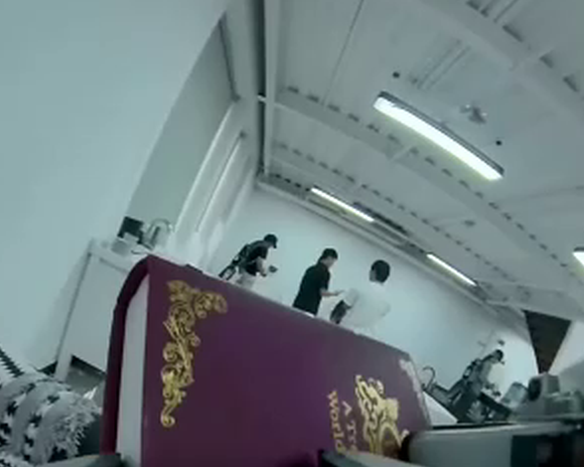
> Camera distance of the surface at column 362, row 118, in feet? Number only.
10.7
> Could you work out the distance between the surface at column 441, row 161 and the surface at column 412, row 60, in feet? Number only.
4.6
> the depth at the surface at column 50, row 398, in feet? Number only.
1.5
> What's the range from the camera to the surface at column 74, row 195, in feet? Number only.
3.3
> Checking: how far is the surface at column 50, row 398 from the surface at column 74, row 195, in feet? Number only.
2.8
